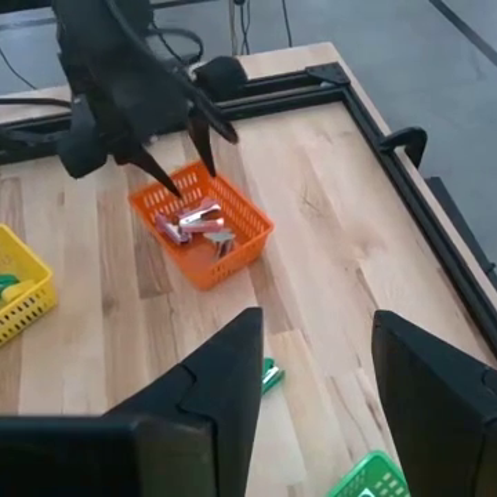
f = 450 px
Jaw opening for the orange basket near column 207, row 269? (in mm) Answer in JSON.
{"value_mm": 115}
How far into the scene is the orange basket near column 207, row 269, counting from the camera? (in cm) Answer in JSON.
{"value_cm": 48.5}
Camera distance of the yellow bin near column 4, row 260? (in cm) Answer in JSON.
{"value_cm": 53.4}
